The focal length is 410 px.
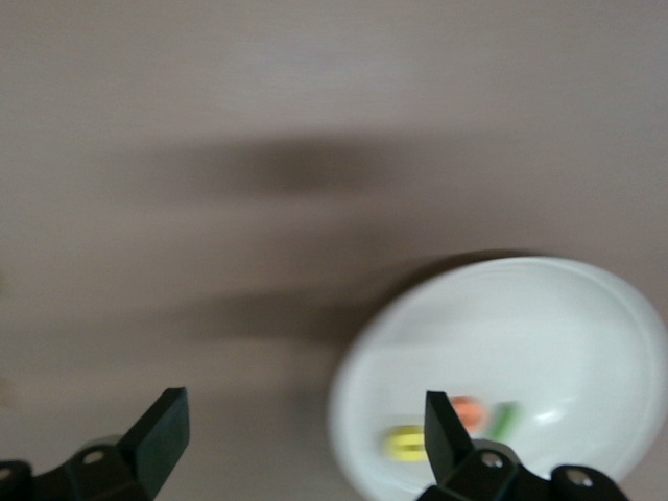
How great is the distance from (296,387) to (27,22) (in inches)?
9.67

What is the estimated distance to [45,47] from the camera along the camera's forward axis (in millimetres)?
200

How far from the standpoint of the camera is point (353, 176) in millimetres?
223

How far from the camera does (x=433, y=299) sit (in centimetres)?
23.9

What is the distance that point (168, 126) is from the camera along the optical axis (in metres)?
0.21

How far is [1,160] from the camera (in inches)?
8.46

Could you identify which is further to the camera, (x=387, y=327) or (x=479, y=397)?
(x=479, y=397)

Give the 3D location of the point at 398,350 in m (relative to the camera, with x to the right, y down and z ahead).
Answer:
(0.038, 0.060, 0.249)

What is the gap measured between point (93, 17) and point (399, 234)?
191 millimetres

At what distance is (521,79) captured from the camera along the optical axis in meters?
0.21

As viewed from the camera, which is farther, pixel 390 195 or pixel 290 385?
pixel 290 385

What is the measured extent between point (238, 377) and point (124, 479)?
0.537 ft

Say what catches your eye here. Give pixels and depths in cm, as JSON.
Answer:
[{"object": "beige plate", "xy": [543, 313], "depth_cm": 24.6}]

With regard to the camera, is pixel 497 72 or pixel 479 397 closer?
pixel 497 72

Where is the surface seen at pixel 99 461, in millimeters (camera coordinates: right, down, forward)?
(-61, 54, 103)

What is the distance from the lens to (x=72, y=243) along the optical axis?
23.0 cm

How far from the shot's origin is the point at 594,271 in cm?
21.6

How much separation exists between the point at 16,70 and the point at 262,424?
245 mm
